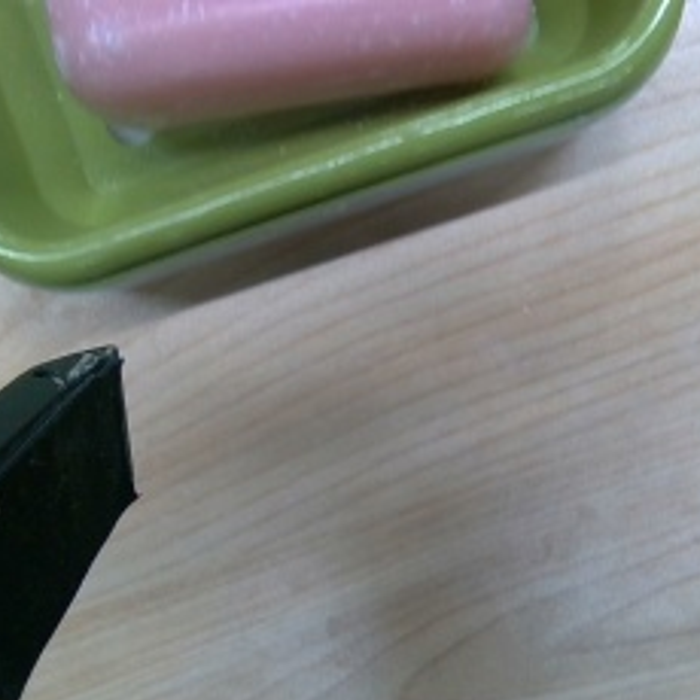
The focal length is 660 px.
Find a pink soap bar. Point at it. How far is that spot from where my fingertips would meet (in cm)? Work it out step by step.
Where the fingertips would meet: pixel (418, 409), depth ≈ 11.4 cm
Pink soap bar: pixel (165, 62), depth ≈ 10.0 cm
Forward = object depth − fingertip depth = 10.0 − 11.4 = -1.4 cm
Right of the fingertips ≈ -4.0 cm
Down from the fingertips ≈ -5.4 cm
Distance = √(forward² + right² + down²) = √((-1.4)² + (-4.0)² + (-5.4)²) = 6.9 cm
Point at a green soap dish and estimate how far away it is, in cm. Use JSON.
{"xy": [80, 208], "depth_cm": 12.9}
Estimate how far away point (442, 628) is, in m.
0.153
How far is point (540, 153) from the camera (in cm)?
14.0
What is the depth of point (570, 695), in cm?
15.4
